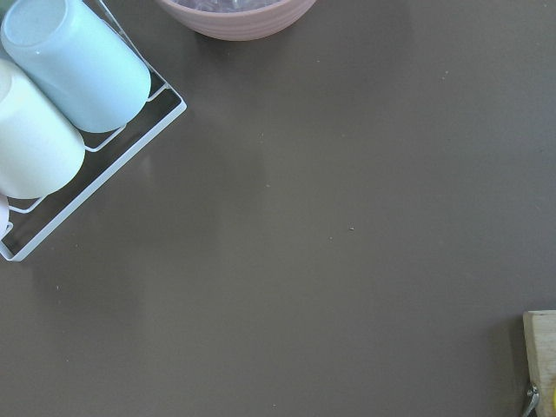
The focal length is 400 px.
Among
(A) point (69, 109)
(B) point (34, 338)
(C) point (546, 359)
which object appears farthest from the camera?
(B) point (34, 338)

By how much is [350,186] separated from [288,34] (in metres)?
0.177

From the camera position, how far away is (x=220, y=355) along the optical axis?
0.379m

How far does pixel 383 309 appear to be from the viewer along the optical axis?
377 mm

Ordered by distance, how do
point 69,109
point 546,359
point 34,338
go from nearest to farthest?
point 69,109 → point 546,359 → point 34,338

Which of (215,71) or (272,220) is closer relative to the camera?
(272,220)

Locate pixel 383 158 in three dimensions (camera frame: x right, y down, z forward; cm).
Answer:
(10.3, -5.1, 39.6)

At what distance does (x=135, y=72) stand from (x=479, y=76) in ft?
1.055

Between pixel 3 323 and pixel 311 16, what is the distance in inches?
17.43

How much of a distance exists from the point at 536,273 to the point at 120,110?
15.44 inches

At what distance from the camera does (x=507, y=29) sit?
1.324ft

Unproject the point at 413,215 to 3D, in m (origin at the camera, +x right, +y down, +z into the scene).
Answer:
(0.129, 0.004, 0.386)

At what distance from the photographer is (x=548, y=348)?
1.146 ft

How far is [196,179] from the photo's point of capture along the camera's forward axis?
40.9 cm

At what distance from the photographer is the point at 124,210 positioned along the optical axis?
40.7cm

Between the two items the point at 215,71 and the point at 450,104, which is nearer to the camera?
the point at 450,104

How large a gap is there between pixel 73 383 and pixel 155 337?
0.290 feet

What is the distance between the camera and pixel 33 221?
40.8 cm

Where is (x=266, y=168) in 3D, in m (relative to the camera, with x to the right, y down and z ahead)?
(-0.012, -0.042, 0.406)

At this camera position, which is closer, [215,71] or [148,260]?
[148,260]

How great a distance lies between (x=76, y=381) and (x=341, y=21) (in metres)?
0.446

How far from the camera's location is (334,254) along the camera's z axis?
0.388 m

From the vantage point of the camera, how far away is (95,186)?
41.1 centimetres
